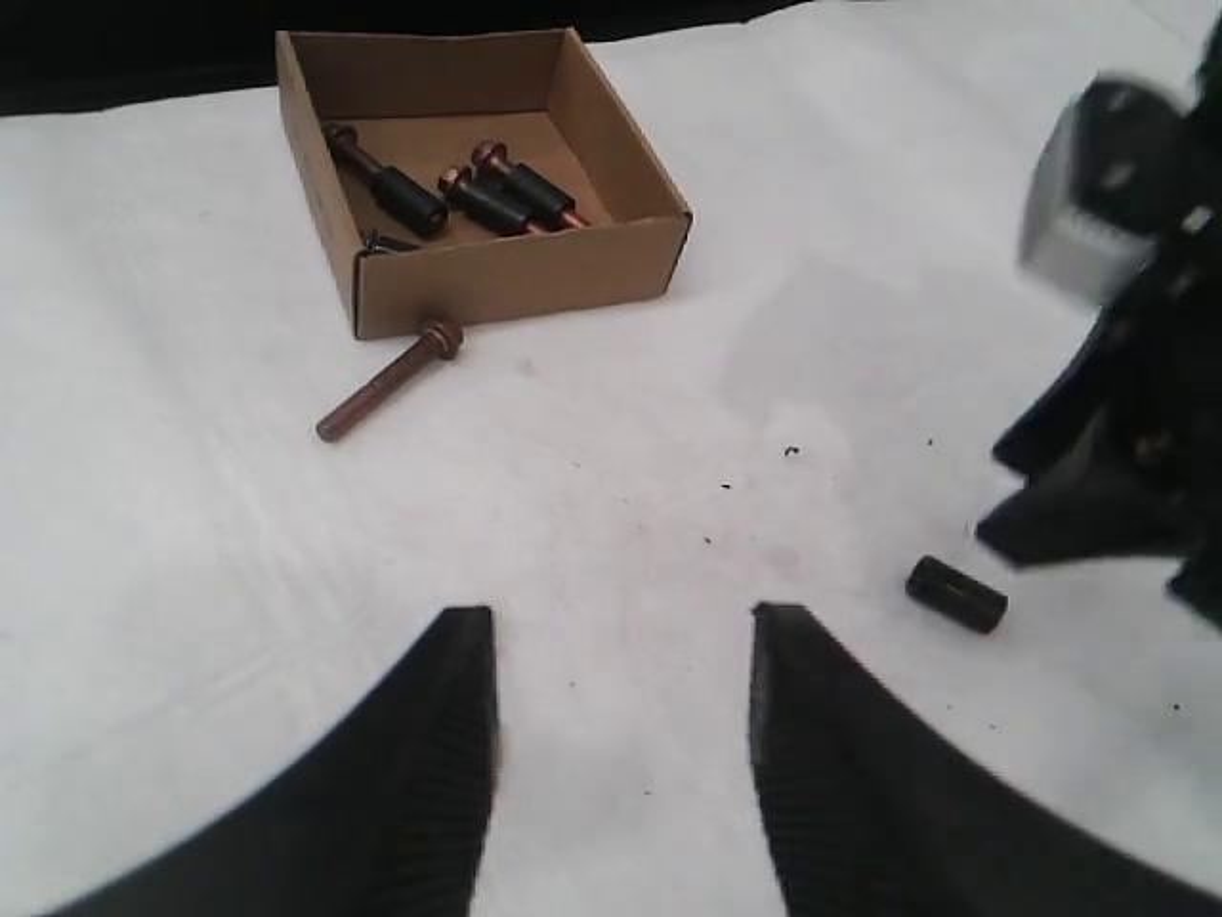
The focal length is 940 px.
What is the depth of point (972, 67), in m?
0.663
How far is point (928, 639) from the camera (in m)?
0.361
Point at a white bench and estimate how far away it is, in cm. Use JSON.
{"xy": [193, 612], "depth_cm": 30.7}
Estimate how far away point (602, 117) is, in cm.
46.4
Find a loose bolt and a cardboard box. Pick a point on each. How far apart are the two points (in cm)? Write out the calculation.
Loose bolt: pixel (392, 383), depth ≈ 37.4 cm
Cardboard box: pixel (518, 277), depth ≈ 39.6 cm
Gap across the image ≈ 6.6 cm
Depth gap = 39.6 - 37.4 = 2.2 cm
Total distance = √(gap across the image² + depth gap²) = √(6.6² + 2.2²) = 7.0 cm
